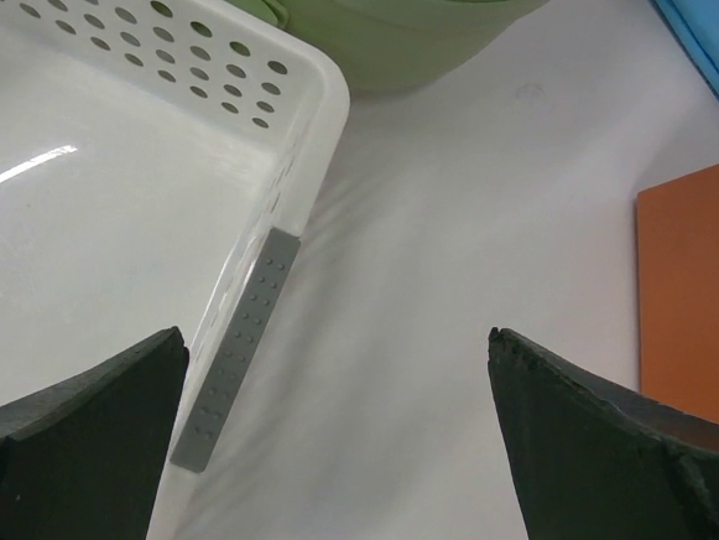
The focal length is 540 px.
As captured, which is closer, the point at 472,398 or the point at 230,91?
the point at 230,91

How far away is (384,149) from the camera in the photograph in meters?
0.281

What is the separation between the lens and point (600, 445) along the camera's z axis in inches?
3.39

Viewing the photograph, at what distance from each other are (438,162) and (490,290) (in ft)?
0.241

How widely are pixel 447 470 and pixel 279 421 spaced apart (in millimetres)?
89

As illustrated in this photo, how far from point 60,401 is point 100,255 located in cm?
16.1

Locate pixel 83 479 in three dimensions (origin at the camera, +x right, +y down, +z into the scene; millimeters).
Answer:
(-47, 36, 88)

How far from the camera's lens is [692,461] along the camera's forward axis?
0.065 m

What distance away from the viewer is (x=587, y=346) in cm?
30.1

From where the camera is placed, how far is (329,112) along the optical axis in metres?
0.188

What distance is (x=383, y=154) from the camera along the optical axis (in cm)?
28.0

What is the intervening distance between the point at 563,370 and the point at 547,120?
0.239 meters

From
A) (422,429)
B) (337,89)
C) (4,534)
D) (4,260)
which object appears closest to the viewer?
(4,534)

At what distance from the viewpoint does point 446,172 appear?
0.949 ft

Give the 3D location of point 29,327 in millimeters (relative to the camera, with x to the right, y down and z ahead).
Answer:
(-141, 25, 222)

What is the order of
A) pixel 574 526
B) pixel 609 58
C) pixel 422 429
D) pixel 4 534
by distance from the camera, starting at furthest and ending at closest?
1. pixel 609 58
2. pixel 422 429
3. pixel 574 526
4. pixel 4 534

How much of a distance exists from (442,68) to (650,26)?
0.646ft

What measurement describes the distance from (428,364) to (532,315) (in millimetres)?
67

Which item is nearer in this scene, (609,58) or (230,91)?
(230,91)

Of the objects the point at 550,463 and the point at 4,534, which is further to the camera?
the point at 550,463

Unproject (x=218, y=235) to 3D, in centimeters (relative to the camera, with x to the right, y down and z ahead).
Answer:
(-6.7, -1.6, 25.0)

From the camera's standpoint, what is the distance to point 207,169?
0.253 m

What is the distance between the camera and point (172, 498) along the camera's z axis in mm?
164
